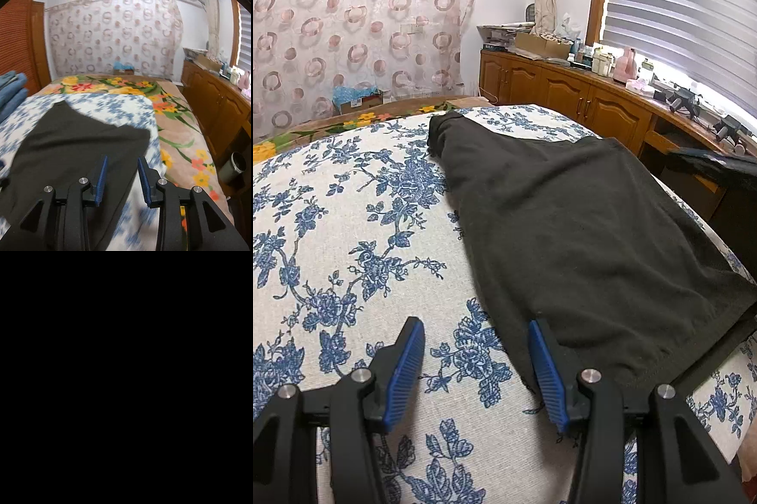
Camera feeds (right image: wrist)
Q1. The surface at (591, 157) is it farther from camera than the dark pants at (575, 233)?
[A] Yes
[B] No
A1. [A]

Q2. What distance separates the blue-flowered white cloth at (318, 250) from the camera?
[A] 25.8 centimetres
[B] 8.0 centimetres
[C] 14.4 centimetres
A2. [C]

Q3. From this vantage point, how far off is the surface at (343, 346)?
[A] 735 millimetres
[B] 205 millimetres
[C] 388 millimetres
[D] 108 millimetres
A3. [D]

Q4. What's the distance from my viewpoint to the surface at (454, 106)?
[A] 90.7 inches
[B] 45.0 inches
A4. [B]

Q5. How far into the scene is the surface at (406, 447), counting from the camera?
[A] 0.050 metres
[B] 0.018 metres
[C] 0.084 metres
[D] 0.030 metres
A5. [C]

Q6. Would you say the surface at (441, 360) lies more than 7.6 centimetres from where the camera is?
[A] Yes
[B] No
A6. [A]

